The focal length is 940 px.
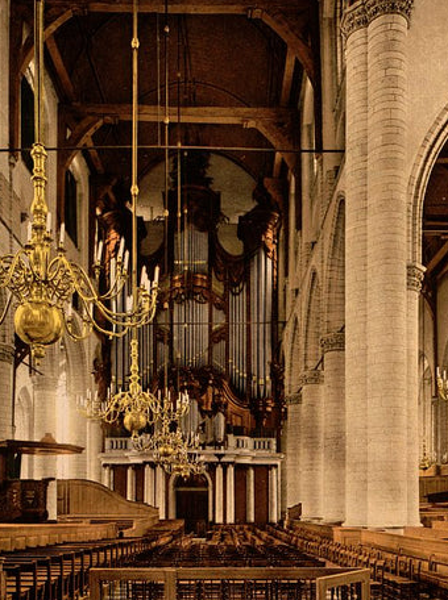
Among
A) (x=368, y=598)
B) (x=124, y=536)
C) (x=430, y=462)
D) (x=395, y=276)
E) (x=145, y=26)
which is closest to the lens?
(x=368, y=598)

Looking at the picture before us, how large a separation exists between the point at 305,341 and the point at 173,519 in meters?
11.1

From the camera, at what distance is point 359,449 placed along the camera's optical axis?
14.5 m

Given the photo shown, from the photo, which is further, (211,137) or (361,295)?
(211,137)

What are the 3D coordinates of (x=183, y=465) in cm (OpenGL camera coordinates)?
(-83, -341, -1941)

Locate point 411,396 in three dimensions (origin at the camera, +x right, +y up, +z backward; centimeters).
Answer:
(276, -143, -1394)

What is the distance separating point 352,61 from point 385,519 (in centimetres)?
697

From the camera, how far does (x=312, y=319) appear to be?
952 inches

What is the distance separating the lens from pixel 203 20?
24013mm

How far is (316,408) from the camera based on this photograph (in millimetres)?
24124

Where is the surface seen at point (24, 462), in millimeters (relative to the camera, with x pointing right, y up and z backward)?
(-4935, -4024, -23196)

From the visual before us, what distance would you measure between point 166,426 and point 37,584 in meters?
7.54

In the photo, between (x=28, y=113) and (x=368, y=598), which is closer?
(x=368, y=598)

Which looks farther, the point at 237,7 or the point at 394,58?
the point at 237,7

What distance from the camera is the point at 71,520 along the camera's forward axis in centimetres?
2248

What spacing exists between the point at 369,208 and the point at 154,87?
14259 mm

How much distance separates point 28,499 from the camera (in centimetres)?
1715

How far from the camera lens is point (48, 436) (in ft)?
77.6

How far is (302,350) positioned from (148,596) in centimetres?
1438

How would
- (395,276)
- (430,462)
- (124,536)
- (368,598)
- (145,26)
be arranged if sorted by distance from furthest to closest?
(430,462) → (145,26) → (124,536) → (395,276) → (368,598)

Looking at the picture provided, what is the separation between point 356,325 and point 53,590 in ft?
21.0

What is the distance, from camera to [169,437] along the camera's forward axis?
692 inches

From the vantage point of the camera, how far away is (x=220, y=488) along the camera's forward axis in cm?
3226
